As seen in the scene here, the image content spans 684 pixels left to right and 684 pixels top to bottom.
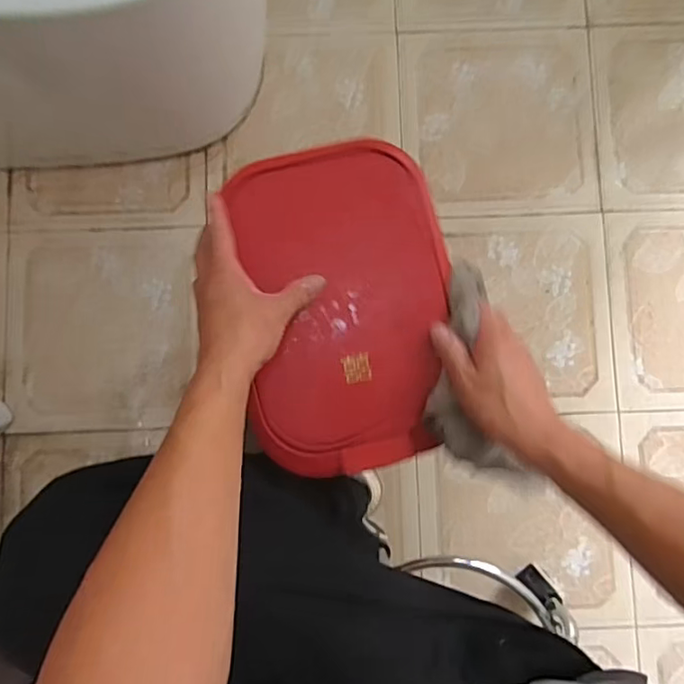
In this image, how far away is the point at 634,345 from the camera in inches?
32.95

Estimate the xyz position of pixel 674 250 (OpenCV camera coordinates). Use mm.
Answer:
(505, -140, 840)

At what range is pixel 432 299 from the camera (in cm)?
50.7

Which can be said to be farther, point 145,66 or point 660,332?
point 660,332

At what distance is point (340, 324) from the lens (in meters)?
0.509

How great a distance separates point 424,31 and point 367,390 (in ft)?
2.092

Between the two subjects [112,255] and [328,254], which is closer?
[328,254]

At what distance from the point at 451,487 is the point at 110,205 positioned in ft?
2.170

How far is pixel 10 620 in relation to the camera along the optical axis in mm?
378

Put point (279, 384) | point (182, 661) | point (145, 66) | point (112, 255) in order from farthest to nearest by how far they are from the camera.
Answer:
point (112, 255)
point (145, 66)
point (279, 384)
point (182, 661)

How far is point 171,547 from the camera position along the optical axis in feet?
1.035

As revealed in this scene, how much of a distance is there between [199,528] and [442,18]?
83.6 cm

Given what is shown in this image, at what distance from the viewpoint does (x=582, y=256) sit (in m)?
0.838

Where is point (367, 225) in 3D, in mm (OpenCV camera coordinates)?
(24, -109, 516)

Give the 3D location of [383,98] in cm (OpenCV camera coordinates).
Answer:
(6.5, -38.1, 85.2)

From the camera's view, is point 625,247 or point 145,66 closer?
point 145,66

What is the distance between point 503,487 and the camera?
826 millimetres

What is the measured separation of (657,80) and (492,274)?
40.4cm

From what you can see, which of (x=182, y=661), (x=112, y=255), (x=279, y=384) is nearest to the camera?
(x=182, y=661)

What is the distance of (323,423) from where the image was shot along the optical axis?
1.659 feet

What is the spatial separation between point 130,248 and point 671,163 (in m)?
0.836

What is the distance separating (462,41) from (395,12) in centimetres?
11.5

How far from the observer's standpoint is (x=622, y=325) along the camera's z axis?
2.752 feet
